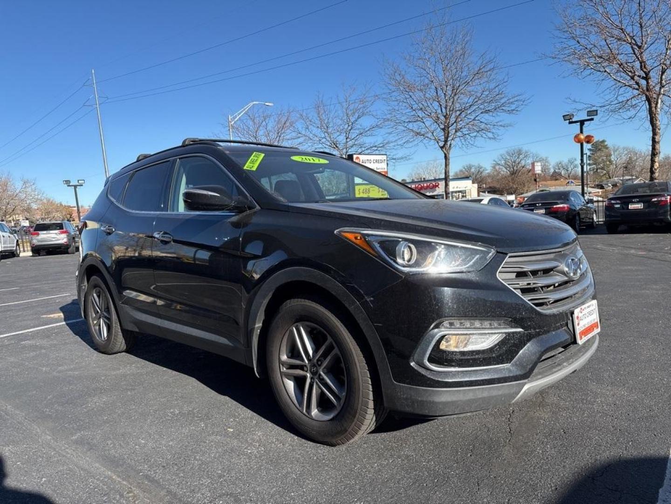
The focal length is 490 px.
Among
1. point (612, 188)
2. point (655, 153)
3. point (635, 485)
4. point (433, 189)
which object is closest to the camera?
point (635, 485)

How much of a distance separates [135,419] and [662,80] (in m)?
18.7

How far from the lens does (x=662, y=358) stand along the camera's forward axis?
12.8ft

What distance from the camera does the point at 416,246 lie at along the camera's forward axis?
240cm

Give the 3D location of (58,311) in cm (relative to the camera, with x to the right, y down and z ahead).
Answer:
(-414, 88, 726)

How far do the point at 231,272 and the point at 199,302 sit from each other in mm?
482

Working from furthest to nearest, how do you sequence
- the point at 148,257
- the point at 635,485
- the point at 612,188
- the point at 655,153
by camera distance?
the point at 612,188, the point at 655,153, the point at 148,257, the point at 635,485

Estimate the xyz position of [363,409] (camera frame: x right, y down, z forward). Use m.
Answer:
(0.15, 0.82, 2.52)

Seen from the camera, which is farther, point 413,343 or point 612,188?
point 612,188

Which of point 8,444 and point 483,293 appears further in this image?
point 8,444

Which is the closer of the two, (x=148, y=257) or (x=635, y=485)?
(x=635, y=485)

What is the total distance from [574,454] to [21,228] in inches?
1756

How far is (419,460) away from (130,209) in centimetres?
331

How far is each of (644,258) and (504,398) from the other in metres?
8.86

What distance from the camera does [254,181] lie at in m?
3.25

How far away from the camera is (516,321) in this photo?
2.35m

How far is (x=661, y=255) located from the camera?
9688 mm

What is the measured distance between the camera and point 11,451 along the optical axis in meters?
2.88

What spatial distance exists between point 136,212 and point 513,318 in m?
3.33

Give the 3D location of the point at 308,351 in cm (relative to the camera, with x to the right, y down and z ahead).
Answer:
(-16, 57, 279)

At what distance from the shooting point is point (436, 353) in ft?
7.59

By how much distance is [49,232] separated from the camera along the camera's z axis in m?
21.9

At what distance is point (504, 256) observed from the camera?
241cm
